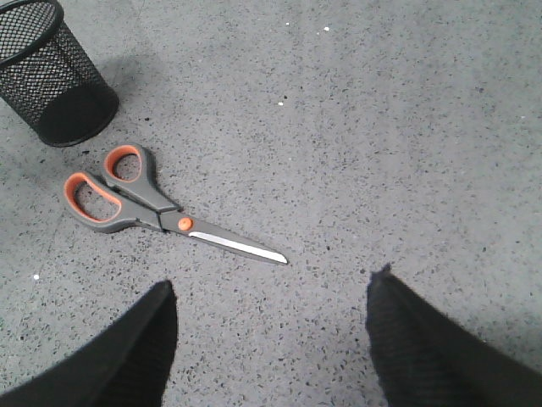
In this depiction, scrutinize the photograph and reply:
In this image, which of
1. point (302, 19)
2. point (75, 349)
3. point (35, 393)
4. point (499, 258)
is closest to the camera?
point (35, 393)

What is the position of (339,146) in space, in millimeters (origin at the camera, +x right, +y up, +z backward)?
(50, 37, -319)

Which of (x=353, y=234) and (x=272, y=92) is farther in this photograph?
(x=272, y=92)

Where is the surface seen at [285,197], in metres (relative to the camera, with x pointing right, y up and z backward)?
(0.009, -0.002, -0.303)

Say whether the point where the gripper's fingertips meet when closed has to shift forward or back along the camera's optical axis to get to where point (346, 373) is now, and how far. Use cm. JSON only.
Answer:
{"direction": "forward", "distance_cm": 11.3}

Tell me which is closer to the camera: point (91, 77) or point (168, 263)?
point (168, 263)

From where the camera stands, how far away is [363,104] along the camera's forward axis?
33.8 centimetres

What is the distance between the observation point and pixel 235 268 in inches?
11.00

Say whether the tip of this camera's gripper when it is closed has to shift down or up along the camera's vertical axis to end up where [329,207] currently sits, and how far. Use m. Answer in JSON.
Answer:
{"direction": "up", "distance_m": 0.023}

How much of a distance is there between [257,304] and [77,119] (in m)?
0.24

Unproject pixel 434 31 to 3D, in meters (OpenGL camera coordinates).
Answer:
(0.142, 0.144, -0.370)

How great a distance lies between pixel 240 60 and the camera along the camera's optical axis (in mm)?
404

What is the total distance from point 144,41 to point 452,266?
384mm

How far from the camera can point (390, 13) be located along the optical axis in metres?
0.40

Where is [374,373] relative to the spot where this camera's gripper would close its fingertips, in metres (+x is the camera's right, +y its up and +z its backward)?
(0.054, -0.065, -0.110)

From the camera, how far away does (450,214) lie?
0.27 metres

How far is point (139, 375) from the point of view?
84 millimetres

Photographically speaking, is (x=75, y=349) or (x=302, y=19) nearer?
(x=75, y=349)

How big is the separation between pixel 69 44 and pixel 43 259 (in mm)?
172

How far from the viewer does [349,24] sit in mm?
401

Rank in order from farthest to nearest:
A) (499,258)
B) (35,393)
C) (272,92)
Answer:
(272,92) → (499,258) → (35,393)

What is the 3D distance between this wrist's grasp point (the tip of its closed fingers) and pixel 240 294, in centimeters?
15.6

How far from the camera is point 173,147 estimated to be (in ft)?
1.17

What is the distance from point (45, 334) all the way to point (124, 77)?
257mm

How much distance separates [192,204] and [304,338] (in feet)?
0.43

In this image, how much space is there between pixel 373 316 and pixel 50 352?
0.25 metres

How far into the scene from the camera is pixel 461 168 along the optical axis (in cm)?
28.7
